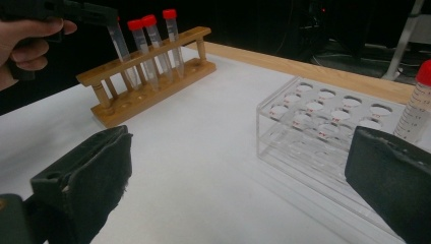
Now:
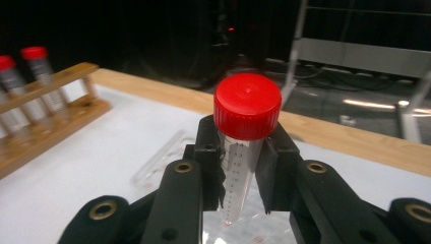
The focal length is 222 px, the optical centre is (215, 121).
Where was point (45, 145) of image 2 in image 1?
[167, 93]
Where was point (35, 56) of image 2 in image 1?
[170, 16]
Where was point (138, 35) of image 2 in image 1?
[228, 17]
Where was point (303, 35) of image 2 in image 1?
[422, 11]
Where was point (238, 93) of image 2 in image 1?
moved
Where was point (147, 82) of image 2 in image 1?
[245, 52]
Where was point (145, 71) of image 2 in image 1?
hidden
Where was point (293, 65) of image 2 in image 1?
[401, 50]
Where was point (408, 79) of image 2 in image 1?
out of view
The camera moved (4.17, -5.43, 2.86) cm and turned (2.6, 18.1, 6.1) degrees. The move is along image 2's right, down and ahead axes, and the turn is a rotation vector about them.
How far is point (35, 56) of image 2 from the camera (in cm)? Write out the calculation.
Same point in image 1: (170, 16)
Lens distortion: small
Without the rotation = (170, 16) rotated by (-2.6, -18.1, -6.1) degrees = (79, 25)
Shift in x = 79 - 35 = 44 px
Pixels from centre = 79 - 215 = -136 px
Depth = (focal length * move right - pixels from centre * move ahead) / shift = (222 * 4.17 - (-136) * 2.86) / 44 = (925.74 - (-388.96)) / 44 = 1314.7 / 44 = 29.9 cm
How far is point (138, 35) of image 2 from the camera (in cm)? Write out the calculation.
Same point in image 1: (228, 17)
Lens distortion: small
Without the rotation = (228, 17) rotated by (-2.6, -18.1, -6.1) degrees = (146, 28)
Shift in x = 146 - 138 = 8 px, too small to triangulate
Depth ≈ 143.3 cm
